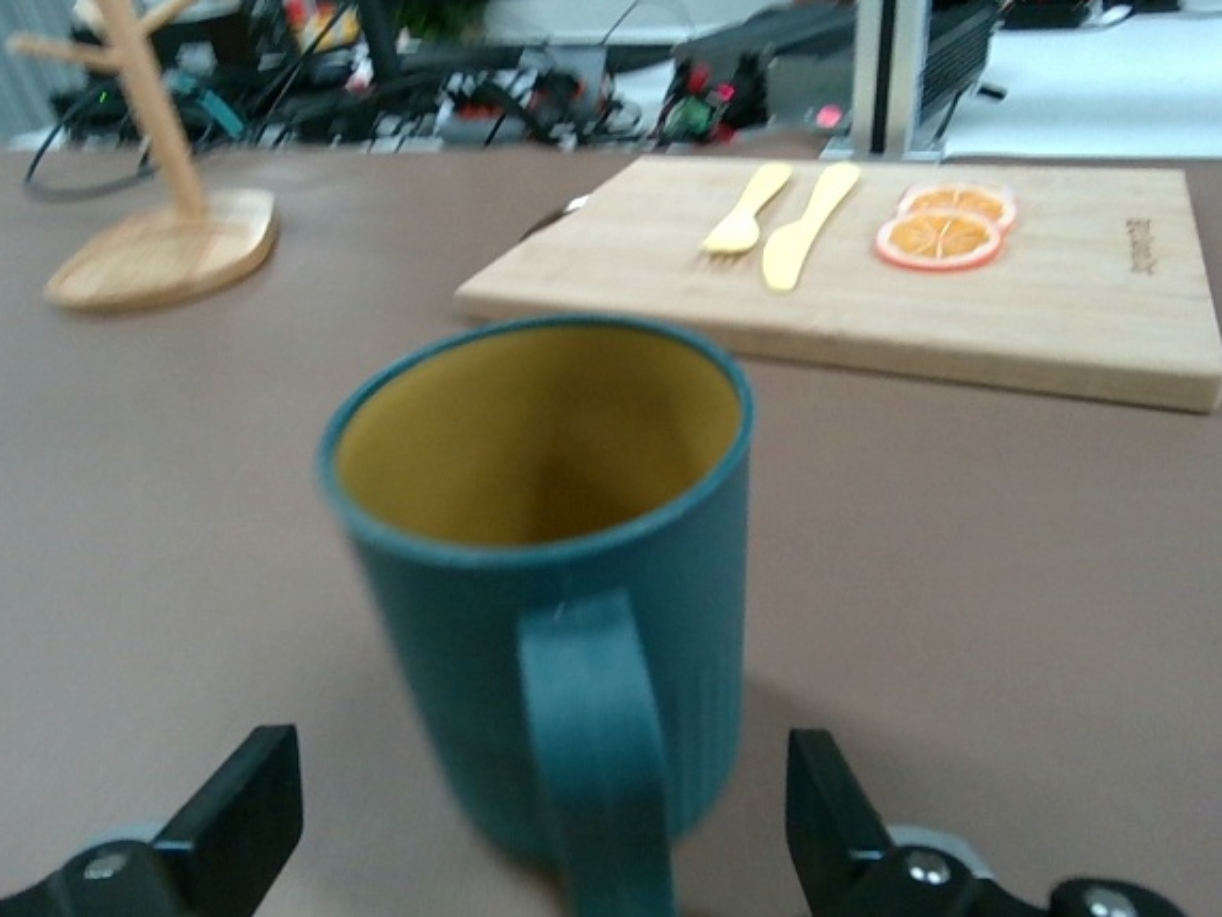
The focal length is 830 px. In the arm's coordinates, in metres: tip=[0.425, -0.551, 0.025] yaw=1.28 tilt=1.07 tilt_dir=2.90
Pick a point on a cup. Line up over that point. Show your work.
Cup: pixel (538, 476)
Spot straight below the gripper: (543, 775)
Error right in the picture ≈ -0.001 m
Error up in the picture ≈ 0.065 m
Picture right, in the arm's axes = (cos(yaw), sin(yaw)) = (cos(1.28), sin(1.28)) = (0.287, 0.958)
Picture up, in the arm's axes = (-sin(yaw), cos(yaw)) = (-0.958, 0.287)
Move = error right · picture right + error up · picture up = -0.001 · (0.287, 0.958) + 0.065 · (-0.958, 0.287) = (-0.063, 0.018) m
Goal = tip + move = (0.425, -0.551) + (-0.063, 0.018) = (0.362, -0.533) m
Distance to move = √((-0.063)² + 0.018²) = 0.066 m
Already lined up (within 0.02 m)? 0.066 ≥ 0.02, so no
